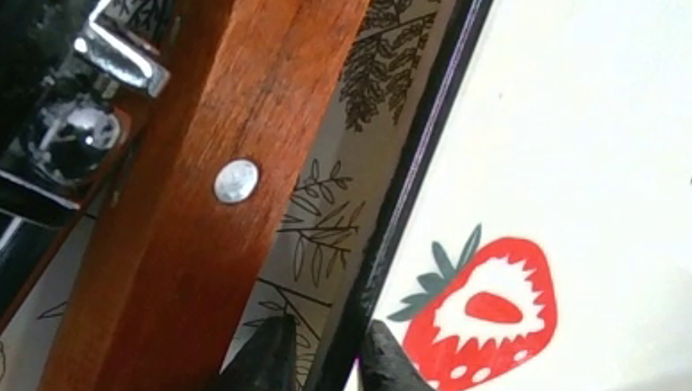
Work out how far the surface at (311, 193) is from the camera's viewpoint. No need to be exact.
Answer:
0.13 meters
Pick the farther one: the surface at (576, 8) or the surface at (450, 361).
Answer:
the surface at (450, 361)
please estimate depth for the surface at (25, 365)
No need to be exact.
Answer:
0.12 meters
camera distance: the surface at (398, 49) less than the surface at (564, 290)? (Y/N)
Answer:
Y
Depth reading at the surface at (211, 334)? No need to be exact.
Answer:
0.11 meters
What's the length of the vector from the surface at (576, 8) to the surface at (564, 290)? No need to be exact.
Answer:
0.08 meters
